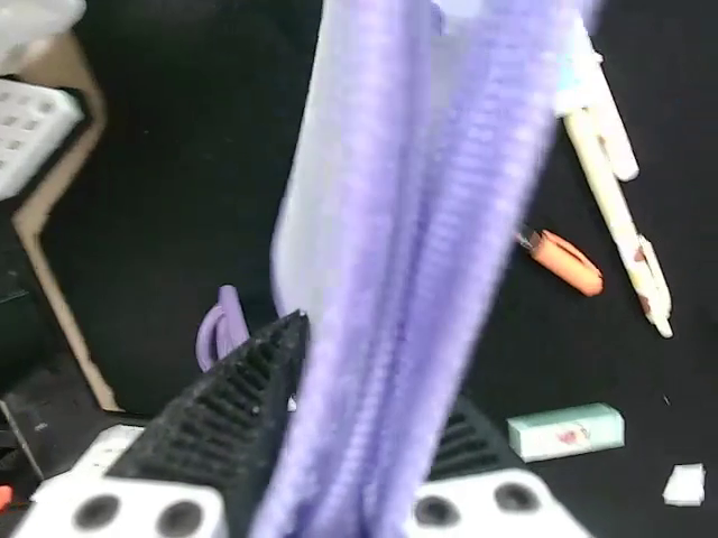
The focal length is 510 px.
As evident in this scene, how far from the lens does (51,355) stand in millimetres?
254

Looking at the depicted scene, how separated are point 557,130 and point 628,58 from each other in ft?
0.181

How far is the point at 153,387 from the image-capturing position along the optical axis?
10.33 inches

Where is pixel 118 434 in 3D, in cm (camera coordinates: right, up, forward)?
(-11.9, -8.7, 25.9)

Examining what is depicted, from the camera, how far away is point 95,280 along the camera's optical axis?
0.252 metres

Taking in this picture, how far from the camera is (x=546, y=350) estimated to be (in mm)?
282

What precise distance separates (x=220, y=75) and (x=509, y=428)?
0.242 metres

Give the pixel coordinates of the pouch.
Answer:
[415,214]

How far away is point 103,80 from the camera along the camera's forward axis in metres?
0.240

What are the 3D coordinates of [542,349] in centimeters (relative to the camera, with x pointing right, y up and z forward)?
(10.5, -4.8, 28.1)

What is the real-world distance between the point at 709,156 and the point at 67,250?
343mm

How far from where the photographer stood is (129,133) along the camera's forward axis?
24.6 centimetres

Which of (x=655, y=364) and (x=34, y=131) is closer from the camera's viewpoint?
(x=34, y=131)

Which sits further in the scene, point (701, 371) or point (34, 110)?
point (701, 371)

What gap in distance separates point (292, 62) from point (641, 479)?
0.999 feet

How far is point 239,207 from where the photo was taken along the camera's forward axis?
0.842 feet

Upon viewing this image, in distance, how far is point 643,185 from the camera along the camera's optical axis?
0.278 m
